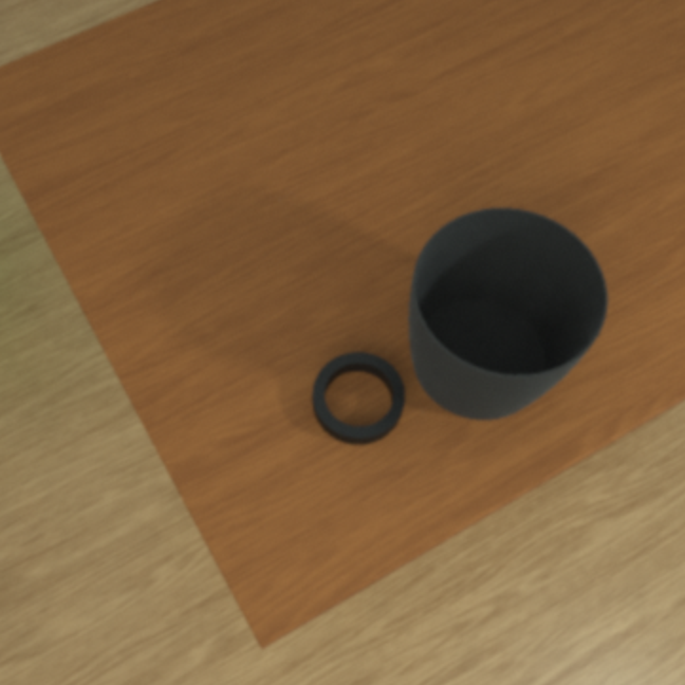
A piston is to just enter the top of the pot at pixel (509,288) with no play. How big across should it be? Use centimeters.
18.4
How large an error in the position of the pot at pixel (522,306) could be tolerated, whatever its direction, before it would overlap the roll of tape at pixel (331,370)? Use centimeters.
1.8
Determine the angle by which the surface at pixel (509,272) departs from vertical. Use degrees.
8
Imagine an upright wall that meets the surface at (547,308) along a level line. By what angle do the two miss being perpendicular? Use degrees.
81
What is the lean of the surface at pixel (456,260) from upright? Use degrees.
6
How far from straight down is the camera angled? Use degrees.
26
